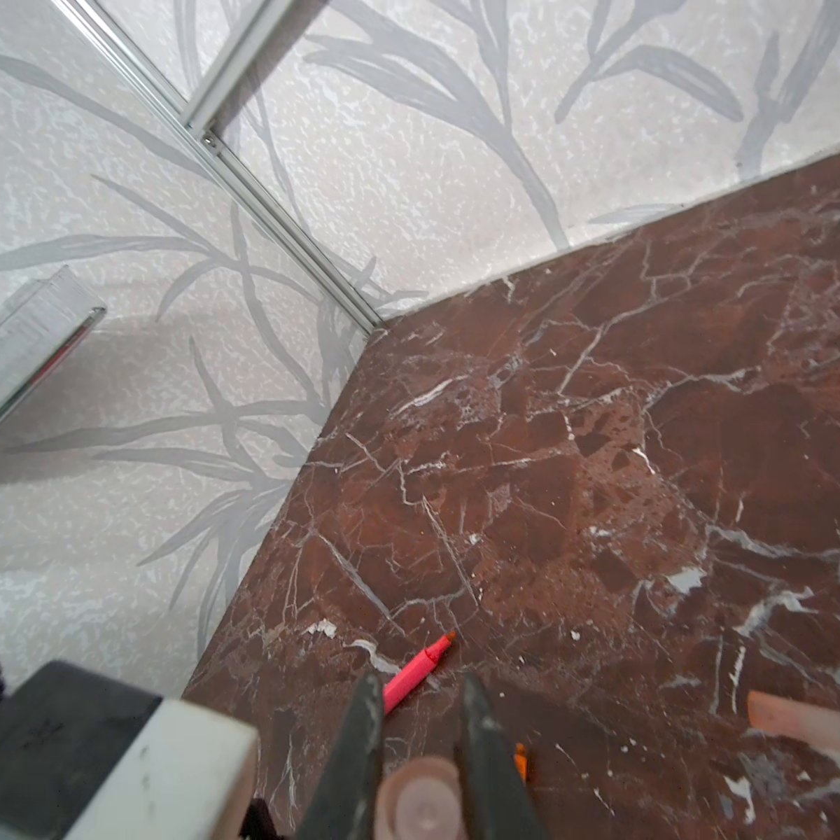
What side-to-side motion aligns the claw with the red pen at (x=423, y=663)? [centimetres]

1.2 centimetres to the right

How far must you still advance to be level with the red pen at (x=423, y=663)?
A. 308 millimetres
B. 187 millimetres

B

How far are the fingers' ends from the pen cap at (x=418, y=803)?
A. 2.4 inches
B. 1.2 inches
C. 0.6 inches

B

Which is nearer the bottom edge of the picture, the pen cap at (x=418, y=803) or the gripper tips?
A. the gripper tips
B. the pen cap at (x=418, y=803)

B

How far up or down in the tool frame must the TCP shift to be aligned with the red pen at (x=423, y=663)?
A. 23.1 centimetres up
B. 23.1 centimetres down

B

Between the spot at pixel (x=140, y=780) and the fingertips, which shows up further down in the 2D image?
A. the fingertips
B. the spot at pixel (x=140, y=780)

B

